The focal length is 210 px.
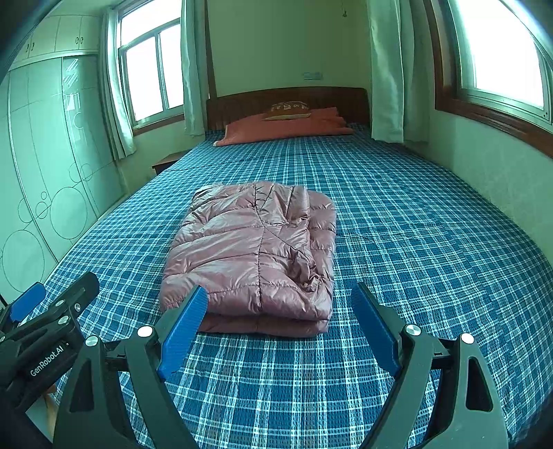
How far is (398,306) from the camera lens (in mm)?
285

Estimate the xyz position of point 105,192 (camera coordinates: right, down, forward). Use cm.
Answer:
(-238.9, -57.6, 218.6)

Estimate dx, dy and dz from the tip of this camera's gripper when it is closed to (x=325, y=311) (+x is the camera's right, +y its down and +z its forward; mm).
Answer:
(53, 53, 104)

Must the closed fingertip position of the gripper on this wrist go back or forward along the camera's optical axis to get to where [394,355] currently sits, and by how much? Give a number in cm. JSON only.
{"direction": "back", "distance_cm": 6.3}

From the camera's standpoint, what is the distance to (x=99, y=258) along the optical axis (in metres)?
0.457

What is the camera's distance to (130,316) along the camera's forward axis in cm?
30.3

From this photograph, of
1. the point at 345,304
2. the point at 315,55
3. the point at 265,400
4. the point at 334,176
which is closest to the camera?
the point at 265,400

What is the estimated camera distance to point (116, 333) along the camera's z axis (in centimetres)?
26.9

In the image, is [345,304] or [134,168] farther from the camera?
[134,168]

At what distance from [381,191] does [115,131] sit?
318.9 centimetres

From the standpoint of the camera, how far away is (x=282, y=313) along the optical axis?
23.7 cm

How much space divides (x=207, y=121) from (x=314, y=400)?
8.305 feet

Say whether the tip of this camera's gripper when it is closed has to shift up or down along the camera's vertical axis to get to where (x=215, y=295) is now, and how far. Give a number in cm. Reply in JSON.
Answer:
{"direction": "down", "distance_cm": 3.8}

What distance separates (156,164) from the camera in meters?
2.017

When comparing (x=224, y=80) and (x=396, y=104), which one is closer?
(x=396, y=104)

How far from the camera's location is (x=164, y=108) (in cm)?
220.7

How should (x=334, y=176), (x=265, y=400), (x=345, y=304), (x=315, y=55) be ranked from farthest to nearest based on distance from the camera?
(x=315, y=55) > (x=334, y=176) > (x=345, y=304) > (x=265, y=400)

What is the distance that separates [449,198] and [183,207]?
3.020 feet

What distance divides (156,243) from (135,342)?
50.0 cm

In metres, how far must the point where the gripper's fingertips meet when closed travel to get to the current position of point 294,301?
0.117

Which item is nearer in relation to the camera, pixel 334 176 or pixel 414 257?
pixel 414 257

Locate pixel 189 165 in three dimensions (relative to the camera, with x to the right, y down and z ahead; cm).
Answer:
(-53.1, -41.5, 116.0)

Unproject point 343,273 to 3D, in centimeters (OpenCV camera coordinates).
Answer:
(11.5, 6.9, 35.9)

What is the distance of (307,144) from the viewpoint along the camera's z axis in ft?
4.117

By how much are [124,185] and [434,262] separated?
139.04 inches

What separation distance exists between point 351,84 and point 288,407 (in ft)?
8.181

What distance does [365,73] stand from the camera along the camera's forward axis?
1.648 meters
